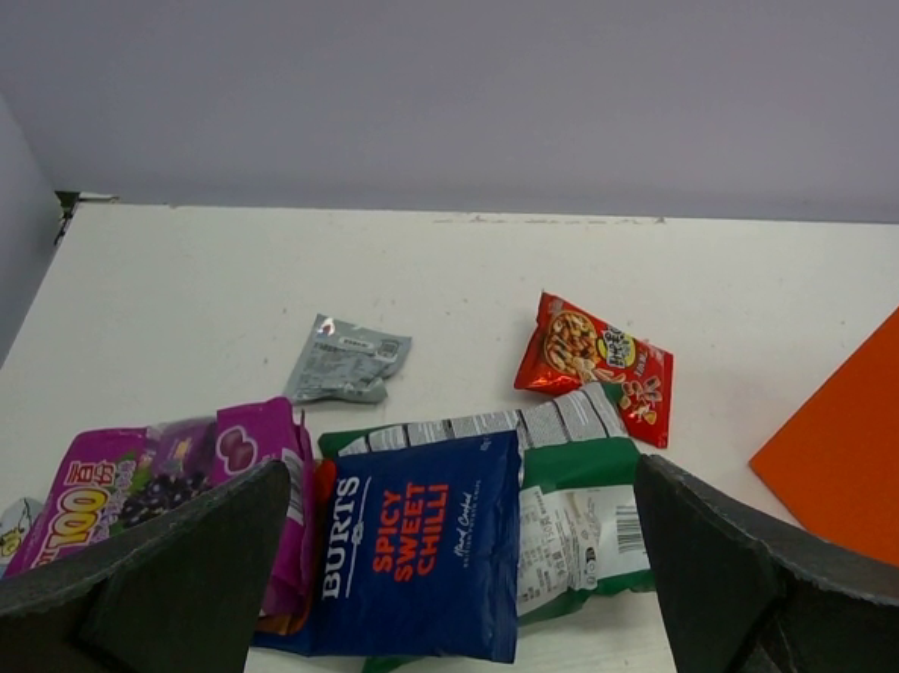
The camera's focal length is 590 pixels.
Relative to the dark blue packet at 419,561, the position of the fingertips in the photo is higher.
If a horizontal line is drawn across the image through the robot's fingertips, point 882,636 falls below it.
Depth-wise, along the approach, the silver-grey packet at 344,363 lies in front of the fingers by 10 inches.
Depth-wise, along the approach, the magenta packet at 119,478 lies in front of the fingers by 5 inches.
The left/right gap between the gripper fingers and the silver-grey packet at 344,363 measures 5 inches left.
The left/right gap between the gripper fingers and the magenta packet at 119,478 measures 9 inches left.
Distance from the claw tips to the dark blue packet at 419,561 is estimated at 9 inches.
